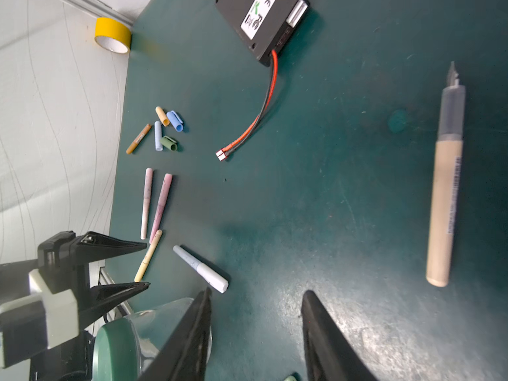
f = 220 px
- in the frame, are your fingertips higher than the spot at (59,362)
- Yes.
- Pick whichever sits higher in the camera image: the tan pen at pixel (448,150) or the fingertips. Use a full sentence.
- In the camera image, the tan pen at pixel (448,150) appears higher than the fingertips.
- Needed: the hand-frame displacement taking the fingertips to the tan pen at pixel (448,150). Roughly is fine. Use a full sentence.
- Getting the fingertips onto the tan pen at pixel (448,150) requires moving 114 mm right, 42 mm up and 59 mm forward.
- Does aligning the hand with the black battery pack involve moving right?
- yes
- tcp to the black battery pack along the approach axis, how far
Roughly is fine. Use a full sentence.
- To be level with the black battery pack, the gripper must still advance 218 mm.
